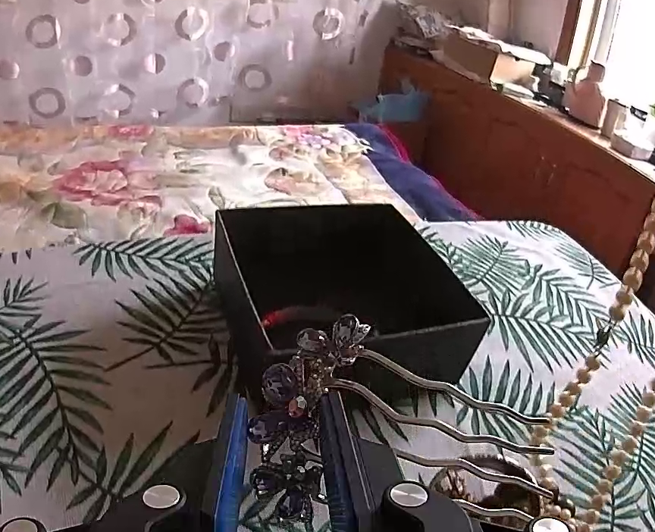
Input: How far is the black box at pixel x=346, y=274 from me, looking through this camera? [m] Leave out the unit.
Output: 0.332
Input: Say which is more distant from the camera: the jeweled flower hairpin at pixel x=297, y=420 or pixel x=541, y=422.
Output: pixel x=541, y=422
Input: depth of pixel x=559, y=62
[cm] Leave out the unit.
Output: 171.5
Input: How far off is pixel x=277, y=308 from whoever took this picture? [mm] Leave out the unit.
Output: 307
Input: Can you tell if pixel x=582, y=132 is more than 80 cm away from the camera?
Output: yes
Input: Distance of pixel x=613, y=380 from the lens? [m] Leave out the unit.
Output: 0.307
